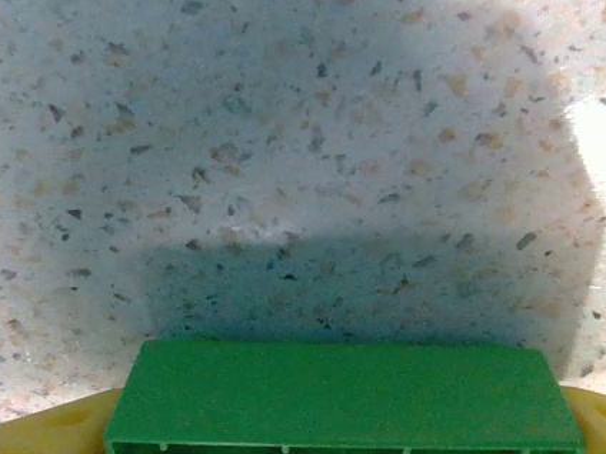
Check whether the distance from the camera to the oblong green plastic brick seen at (345, 404) is below 14 cm. (Y/N)

Y

Quick one: depth of pixel (385, 22) (centimeters)? Round it. Reply in plain English.

Around 7 cm.

What's the depth of the speckled tabletop seen at (305, 76) in this frame (centimeters)? Round it. Reply in plain English.

I'd say 7 cm.

How far is pixel (227, 263) from me, looking through this camera (centimeters)? Round it. Reply in plain English.

Around 9 cm.

distance the speckled tabletop seen at (305, 76) and pixel (320, 390)
Report lengths in centimeters. Round it. Reply in plain English.

approx 4 cm

Give me the range from the camera to pixel (320, 390). Report lengths in centimeters. Round it. Reply in plain English.

Maybe 8 cm.

i need the depth for pixel (237, 256)
Report lengths in centimeters. Round it. Reply in plain English.

9 cm from the camera.

